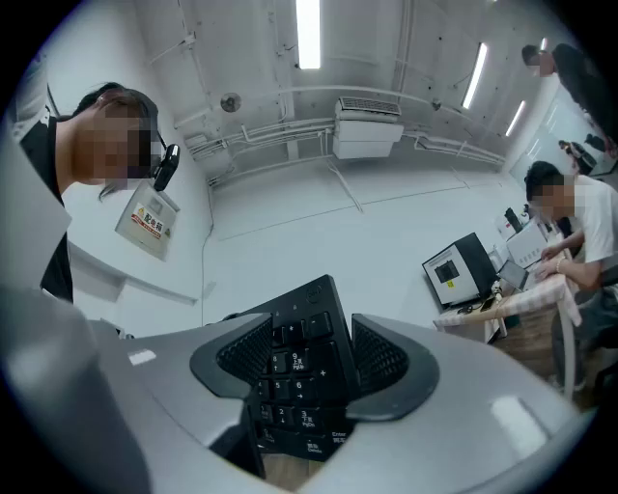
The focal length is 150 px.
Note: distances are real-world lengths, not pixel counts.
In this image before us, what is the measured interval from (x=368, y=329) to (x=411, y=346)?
0.026 m

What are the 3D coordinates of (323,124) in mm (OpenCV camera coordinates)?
(41, -376, 376)

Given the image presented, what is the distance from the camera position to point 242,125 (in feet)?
1.234

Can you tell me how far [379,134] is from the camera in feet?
1.174

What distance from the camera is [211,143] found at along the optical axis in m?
0.401

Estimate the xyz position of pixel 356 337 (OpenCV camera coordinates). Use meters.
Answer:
(0.028, 0.056, 0.078)

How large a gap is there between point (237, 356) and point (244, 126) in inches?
22.79

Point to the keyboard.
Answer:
(294, 381)

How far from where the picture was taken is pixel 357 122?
35.2 cm

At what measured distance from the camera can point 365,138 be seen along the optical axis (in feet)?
1.204

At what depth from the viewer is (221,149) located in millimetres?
409

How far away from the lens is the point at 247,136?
39.0cm

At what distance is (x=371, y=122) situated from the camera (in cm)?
34.8
